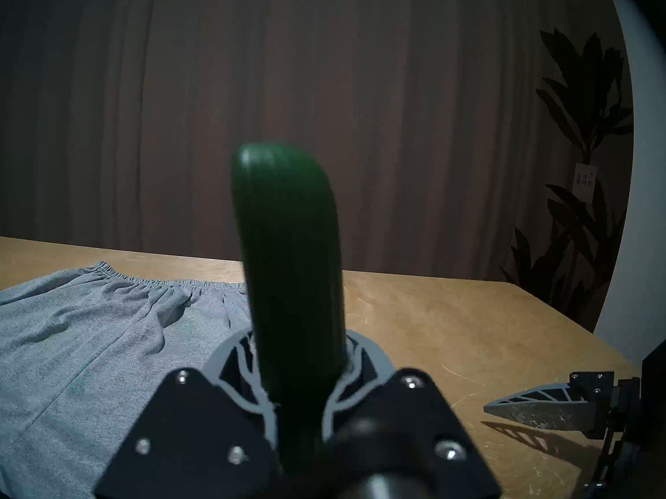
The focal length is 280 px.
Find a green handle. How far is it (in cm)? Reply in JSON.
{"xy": [283, 194], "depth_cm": 6.9}
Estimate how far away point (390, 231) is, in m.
1.112
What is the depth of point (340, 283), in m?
0.082
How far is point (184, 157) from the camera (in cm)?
106.7
